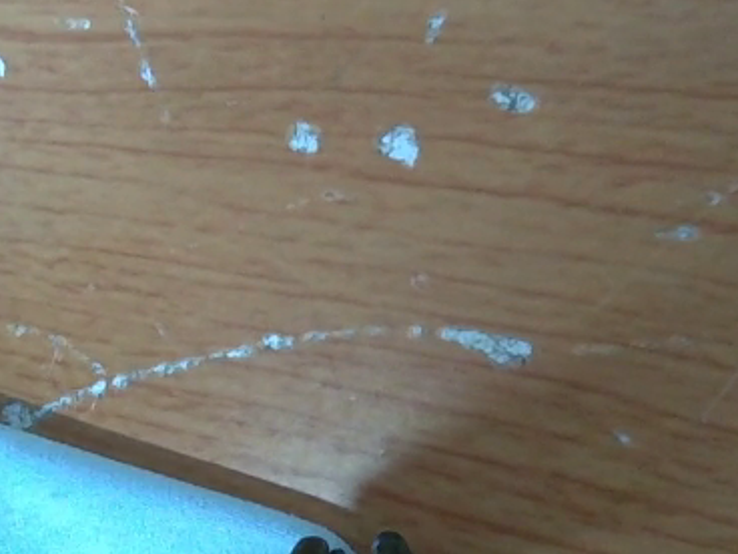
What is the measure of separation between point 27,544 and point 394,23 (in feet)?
0.295

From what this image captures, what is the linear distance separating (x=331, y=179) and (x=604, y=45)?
0.034 metres

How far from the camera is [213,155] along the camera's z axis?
0.100 meters

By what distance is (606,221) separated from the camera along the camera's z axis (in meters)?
0.084

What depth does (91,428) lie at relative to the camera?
0.111 m

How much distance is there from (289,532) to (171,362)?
27 mm

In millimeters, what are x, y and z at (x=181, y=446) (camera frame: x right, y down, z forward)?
(-26, 23, 106)

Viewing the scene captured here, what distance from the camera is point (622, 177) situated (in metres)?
0.083

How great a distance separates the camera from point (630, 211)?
0.083m

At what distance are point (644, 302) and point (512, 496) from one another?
2.7cm

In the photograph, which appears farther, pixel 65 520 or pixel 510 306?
pixel 65 520

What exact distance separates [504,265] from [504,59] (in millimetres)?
22

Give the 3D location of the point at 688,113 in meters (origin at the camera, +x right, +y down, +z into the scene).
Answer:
(0.032, -0.016, 0.080)

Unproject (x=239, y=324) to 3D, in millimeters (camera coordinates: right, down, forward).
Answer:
(-17, 6, 101)

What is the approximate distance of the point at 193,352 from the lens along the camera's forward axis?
0.340 ft

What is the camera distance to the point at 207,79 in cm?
9.9

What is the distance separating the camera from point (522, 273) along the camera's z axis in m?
0.087

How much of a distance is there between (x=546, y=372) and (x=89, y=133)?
6.8cm

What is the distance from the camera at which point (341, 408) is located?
9.7 cm

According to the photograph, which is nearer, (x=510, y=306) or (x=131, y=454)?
(x=510, y=306)
